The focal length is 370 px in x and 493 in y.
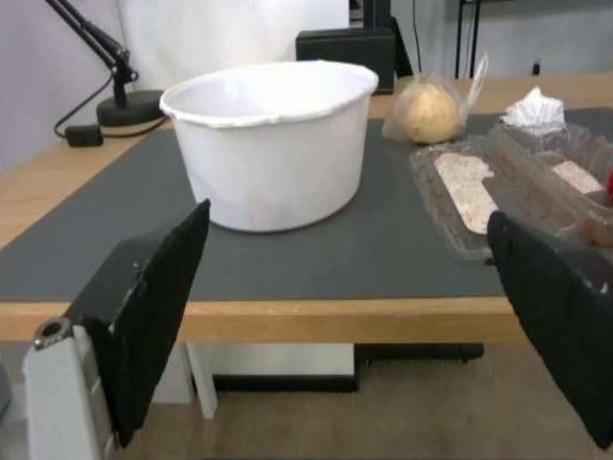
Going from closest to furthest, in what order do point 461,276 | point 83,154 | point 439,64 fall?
point 461,276, point 83,154, point 439,64

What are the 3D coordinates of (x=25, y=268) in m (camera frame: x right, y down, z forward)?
(-0.253, 0.026, 0.336)

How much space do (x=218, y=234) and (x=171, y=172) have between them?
0.171 meters

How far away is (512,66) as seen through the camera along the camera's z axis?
3.106m

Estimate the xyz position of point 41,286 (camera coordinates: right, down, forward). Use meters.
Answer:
(-0.223, 0.035, 0.314)

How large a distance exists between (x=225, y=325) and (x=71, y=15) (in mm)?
649

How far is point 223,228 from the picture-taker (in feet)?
1.202

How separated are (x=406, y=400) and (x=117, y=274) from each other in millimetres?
1304

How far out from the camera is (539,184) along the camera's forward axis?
0.334 meters

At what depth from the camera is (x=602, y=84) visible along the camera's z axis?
71.4cm

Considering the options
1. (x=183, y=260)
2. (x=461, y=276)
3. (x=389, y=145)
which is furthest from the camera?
(x=389, y=145)

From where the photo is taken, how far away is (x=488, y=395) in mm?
1238

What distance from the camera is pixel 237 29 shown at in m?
0.876

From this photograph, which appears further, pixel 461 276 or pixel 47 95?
pixel 47 95

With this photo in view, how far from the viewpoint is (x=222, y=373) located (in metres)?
1.340

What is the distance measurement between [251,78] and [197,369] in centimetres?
94.9

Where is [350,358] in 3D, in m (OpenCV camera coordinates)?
(0.155, 0.337, 1.275)

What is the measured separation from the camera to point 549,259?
9.3cm

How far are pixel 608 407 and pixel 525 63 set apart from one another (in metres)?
3.774

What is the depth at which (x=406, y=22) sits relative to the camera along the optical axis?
3067mm

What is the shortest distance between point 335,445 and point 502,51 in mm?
3072

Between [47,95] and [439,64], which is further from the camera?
[439,64]
